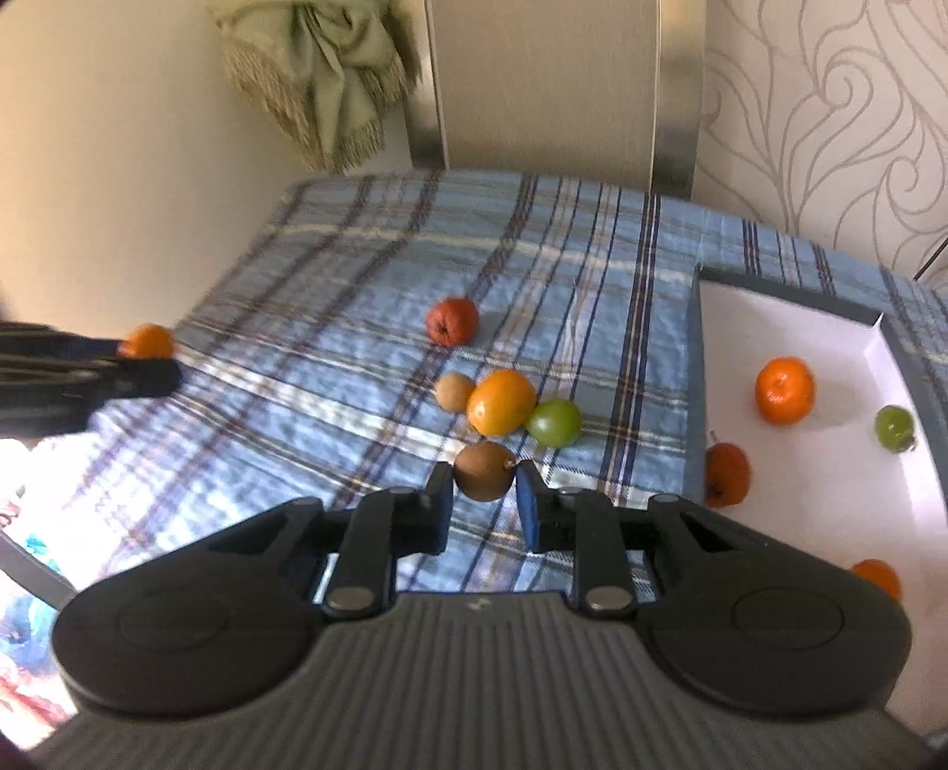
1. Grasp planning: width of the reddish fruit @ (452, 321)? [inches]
1.4
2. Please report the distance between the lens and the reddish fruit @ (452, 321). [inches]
11.1
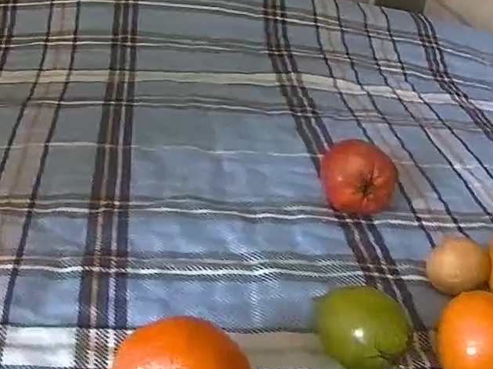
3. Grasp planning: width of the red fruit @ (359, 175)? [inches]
1.3
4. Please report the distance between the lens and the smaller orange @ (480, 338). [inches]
6.7
